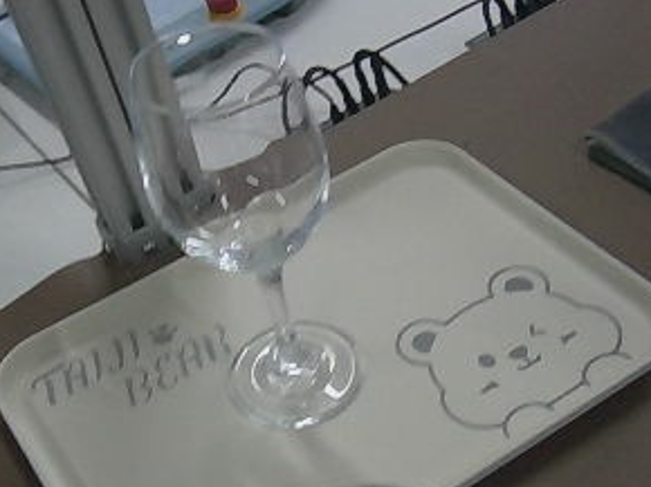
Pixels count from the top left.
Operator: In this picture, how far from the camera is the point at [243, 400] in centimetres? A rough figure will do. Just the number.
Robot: 53
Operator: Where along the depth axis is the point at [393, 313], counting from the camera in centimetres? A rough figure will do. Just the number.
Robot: 56
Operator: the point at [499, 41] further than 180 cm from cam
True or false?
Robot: false
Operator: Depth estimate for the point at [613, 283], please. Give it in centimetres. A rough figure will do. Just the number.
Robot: 55
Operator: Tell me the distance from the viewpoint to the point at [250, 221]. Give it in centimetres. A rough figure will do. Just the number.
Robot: 42
